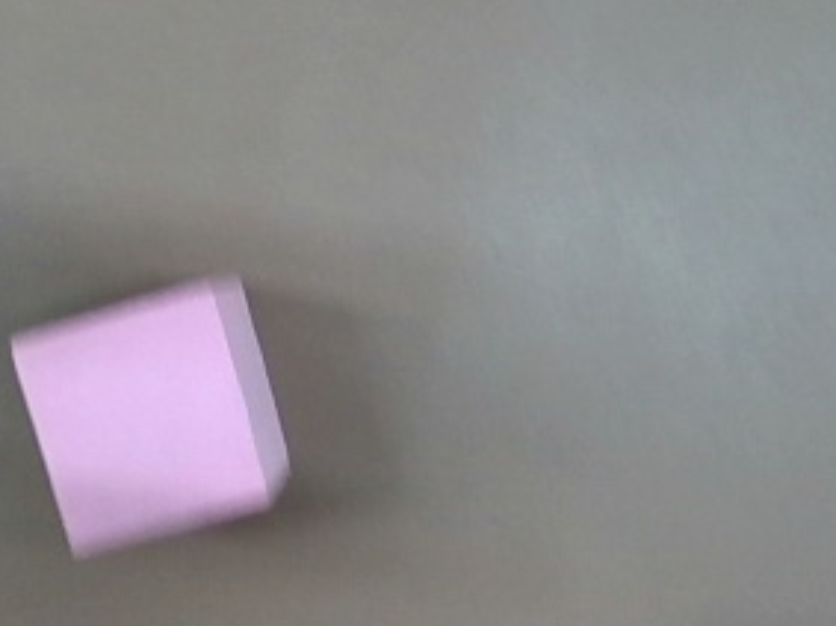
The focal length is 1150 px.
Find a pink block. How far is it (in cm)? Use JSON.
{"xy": [146, 391], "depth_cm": 31.1}
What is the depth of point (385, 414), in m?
0.374
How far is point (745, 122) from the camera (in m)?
0.356
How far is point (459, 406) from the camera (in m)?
0.373
